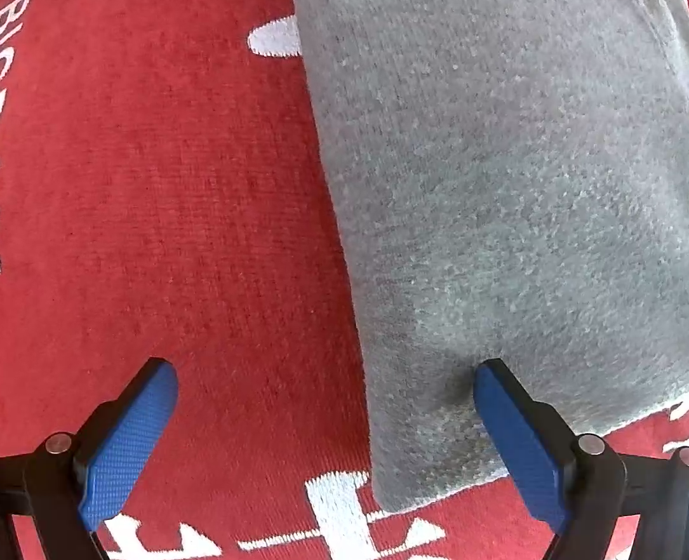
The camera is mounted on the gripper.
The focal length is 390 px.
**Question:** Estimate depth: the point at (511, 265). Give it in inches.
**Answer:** 5.0 in.

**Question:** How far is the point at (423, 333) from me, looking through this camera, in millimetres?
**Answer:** 126 mm.

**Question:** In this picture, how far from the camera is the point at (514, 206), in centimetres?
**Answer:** 12.5 cm.

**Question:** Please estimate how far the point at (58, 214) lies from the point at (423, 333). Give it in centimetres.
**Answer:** 17.7 cm.

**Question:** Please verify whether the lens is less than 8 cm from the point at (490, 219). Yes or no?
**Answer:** No.

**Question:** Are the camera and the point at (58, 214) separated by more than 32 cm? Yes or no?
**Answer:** No.

